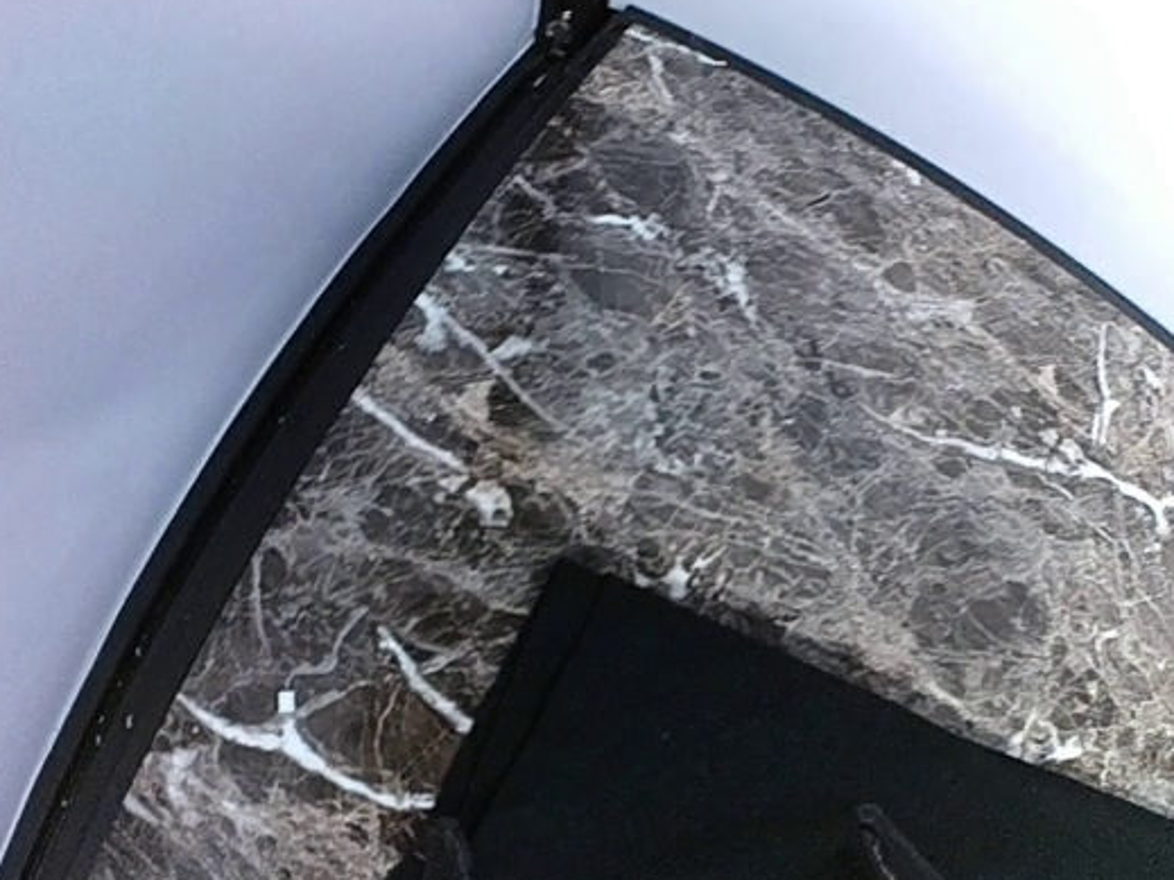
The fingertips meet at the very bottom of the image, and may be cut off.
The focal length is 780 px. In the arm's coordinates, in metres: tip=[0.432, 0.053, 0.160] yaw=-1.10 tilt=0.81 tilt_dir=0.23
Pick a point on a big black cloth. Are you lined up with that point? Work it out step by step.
Big black cloth: pixel (675, 801)
Where the gripper would land if lowered straight down: (545, 779)
Offset right in the picture: about 0.042 m
Offset up in the picture: about -0.008 m
Picture right, in the arm's axes = (cos(yaw), sin(yaw)) = (cos(-1.10), sin(-1.10)) = (0.454, -0.891)
Picture up, in the arm's axes = (-sin(yaw), cos(yaw)) = (0.891, 0.454)
Move = offset right * picture right + offset up * picture up = 0.042 * (0.454, -0.891) + (-0.008) * (0.891, 0.454) = (0.012, -0.041) m
Goal = tip + move = (0.432, 0.053) + (0.012, -0.041) = (0.444, 0.012) m
Length of the move = sqrt(0.012^2 + (-0.041)^2) = 0.043 m
Lined up (within 0.02 m)? 0.043 >= 0.02, so no
